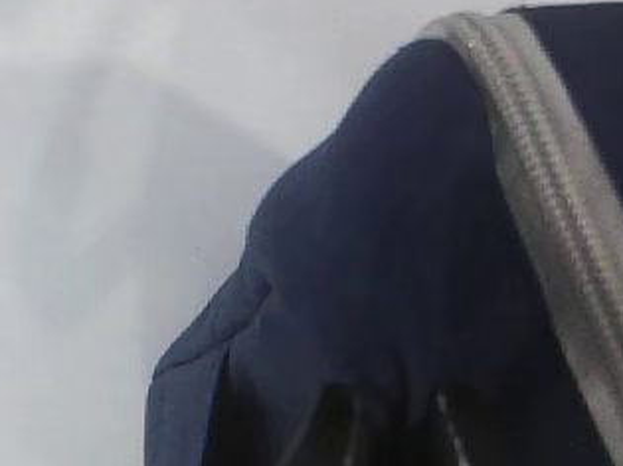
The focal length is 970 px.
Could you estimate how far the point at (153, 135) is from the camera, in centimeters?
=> about 35.7cm
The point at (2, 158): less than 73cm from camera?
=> yep
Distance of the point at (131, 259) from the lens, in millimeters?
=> about 344mm
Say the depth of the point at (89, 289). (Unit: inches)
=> about 13.4in
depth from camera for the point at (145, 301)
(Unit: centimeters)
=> about 34.0cm
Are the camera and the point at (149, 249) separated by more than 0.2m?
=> yep
